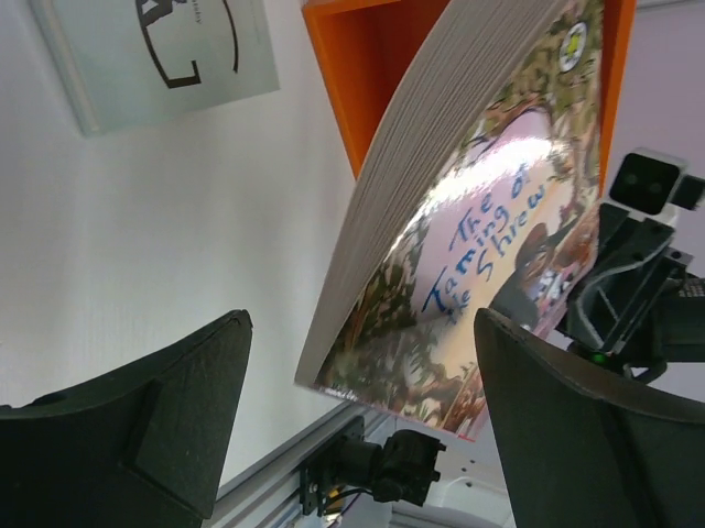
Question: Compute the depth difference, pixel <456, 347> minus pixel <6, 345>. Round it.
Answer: -0.06 m.

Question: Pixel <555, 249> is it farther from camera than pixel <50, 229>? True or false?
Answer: False.

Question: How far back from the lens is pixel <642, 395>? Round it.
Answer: 0.08 m.

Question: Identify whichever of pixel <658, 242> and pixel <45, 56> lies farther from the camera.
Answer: Pixel <658, 242>.

